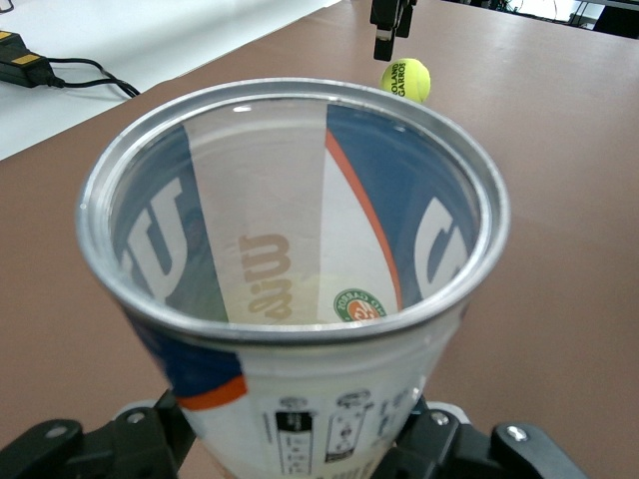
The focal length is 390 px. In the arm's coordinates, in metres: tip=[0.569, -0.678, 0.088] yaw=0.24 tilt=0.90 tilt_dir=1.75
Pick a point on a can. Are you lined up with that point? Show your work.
Can: pixel (300, 289)
Going straight down, the gripper lands at: (297, 459)
Error right in the picture ≈ 0.000 m
Error up in the picture ≈ 0.030 m
Picture right, in the arm's axes = (cos(yaw), sin(yaw)) = (cos(0.24), sin(0.24)) = (0.971, 0.238)
Picture up, in the arm's axes = (-sin(yaw), cos(yaw)) = (-0.238, 0.971)
Move = error right × picture right + error up × picture up = 0.000 × (0.971, 0.238) + 0.030 × (-0.238, 0.971) = (-0.007, 0.029) m
Goal = tip + move = (0.569, -0.678) + (-0.007, 0.029) = (0.562, -0.649) m
Distance to move = √((-0.007)² + 0.029²) = 0.030 m
Lined up (within 0.02 m)? 0.030 ≥ 0.02, so no
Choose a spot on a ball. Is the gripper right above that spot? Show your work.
Ball: pixel (404, 77)
Going straight down, the gripper lands at: (297, 459)
Error right in the picture ≈ 0.124 m
Error up in the picture ≈ 0.430 m
Picture right, in the arm's axes = (cos(yaw), sin(yaw)) = (cos(0.24), sin(0.24)) = (0.971, 0.238)
Picture up, in the arm's axes = (-sin(yaw), cos(yaw)) = (-0.238, 0.971)
Move = error right × picture right + error up × picture up = 0.124 × (0.971, 0.238) + 0.430 × (-0.238, 0.971) = (0.018, 0.447) m
Goal = tip + move = (0.569, -0.678) + (0.018, 0.447) = (0.587, -0.231) m
Distance to move = √(0.018² + 0.447²) = 0.447 m
Lined up (within 0.02 m)? 0.447 ≥ 0.02, so no
